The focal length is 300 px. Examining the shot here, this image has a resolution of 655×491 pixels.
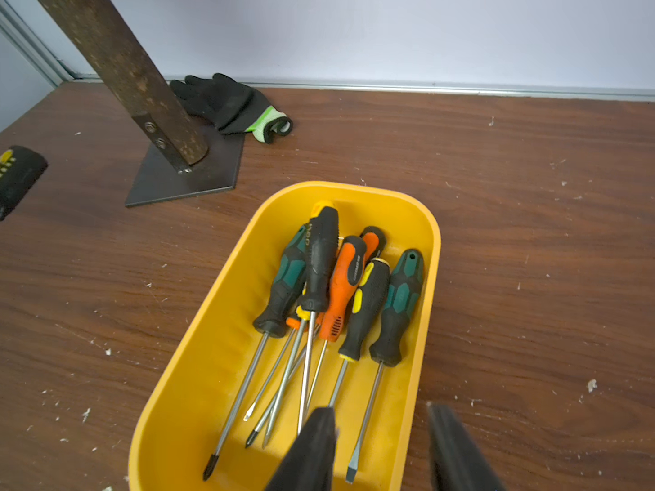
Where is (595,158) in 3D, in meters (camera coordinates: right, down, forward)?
(0.321, -0.098, 0.323)

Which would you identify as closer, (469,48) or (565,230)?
(565,230)

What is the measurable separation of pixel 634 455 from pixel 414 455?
15.2cm

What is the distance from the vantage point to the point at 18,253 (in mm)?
444

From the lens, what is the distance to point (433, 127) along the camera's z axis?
16.33 inches

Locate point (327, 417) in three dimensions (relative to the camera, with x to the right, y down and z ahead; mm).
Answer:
(1, 47, 88)

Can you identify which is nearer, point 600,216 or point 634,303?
point 634,303

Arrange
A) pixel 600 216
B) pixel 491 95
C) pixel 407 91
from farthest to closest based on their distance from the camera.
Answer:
pixel 407 91, pixel 491 95, pixel 600 216

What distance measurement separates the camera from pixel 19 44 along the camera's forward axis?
2.172ft

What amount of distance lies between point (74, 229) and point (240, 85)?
300mm

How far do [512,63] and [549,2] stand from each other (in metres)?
0.070

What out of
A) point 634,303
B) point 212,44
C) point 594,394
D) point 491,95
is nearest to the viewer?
point 594,394

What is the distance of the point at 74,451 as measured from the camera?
0.280 metres

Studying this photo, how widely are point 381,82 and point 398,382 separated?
426 millimetres

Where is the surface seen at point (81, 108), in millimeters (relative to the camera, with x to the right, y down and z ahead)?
(-463, -245, 655)

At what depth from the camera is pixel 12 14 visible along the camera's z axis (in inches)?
25.20

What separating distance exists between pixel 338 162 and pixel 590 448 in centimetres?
37.0

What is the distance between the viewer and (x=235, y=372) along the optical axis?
0.271 metres

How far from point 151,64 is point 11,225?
306 millimetres

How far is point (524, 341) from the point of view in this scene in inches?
9.23

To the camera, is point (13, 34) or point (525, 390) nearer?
point (525, 390)

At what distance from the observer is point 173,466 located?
8.47 inches

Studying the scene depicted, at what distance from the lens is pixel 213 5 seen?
48.8cm
